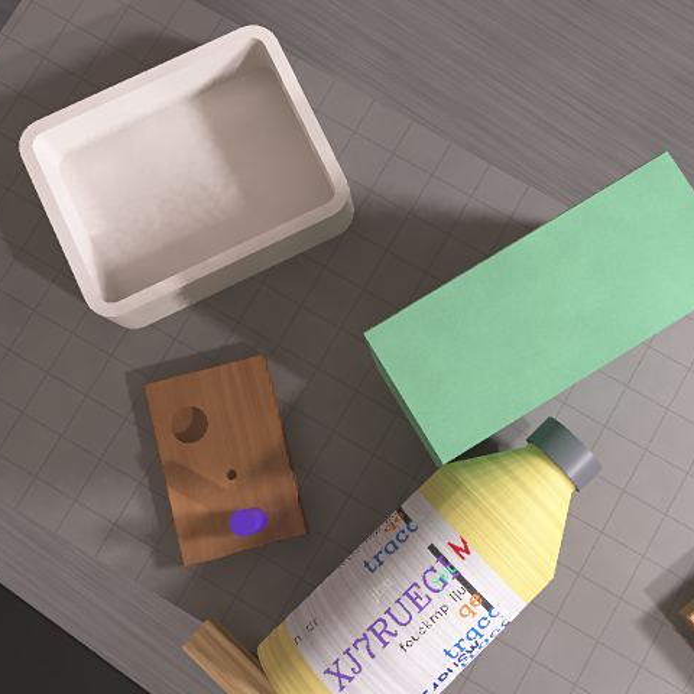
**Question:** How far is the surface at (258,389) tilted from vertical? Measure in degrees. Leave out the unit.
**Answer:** 90

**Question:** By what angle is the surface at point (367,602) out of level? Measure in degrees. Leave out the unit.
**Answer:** 28

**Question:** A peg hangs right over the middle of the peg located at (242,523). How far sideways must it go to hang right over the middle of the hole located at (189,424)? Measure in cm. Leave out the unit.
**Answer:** 5

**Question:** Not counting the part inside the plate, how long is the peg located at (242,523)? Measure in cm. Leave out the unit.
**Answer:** 3

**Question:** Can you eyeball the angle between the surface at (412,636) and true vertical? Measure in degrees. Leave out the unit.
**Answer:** 80

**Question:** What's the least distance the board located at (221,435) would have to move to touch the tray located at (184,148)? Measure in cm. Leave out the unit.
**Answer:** 3

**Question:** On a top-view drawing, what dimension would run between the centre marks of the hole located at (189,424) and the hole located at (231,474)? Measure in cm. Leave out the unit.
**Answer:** 3

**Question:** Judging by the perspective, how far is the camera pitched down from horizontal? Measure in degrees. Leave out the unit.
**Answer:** 81

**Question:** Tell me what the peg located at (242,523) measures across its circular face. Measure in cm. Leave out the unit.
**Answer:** 1

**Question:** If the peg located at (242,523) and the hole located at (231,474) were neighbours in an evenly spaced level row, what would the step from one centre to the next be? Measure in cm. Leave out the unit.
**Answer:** 2

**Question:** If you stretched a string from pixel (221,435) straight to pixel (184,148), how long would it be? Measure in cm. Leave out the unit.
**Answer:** 13

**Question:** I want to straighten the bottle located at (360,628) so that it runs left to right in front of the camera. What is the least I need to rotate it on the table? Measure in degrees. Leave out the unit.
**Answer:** 43

